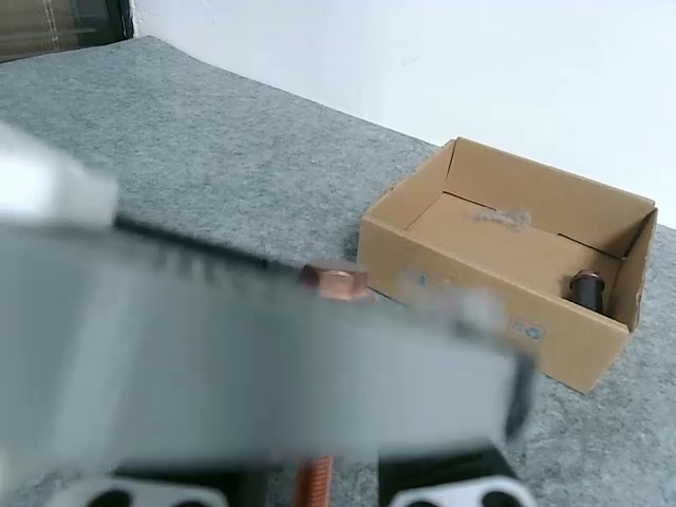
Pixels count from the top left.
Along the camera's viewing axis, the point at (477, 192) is 39.0 cm out.
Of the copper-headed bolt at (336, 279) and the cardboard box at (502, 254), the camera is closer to the copper-headed bolt.
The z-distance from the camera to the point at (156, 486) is 7.1 cm.
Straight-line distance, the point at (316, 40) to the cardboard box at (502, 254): 32.3 cm.
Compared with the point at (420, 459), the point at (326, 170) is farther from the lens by 34.3 cm.
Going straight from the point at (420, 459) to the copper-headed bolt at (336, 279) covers 4.0 cm.
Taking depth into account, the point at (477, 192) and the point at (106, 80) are 44.2 cm apart.
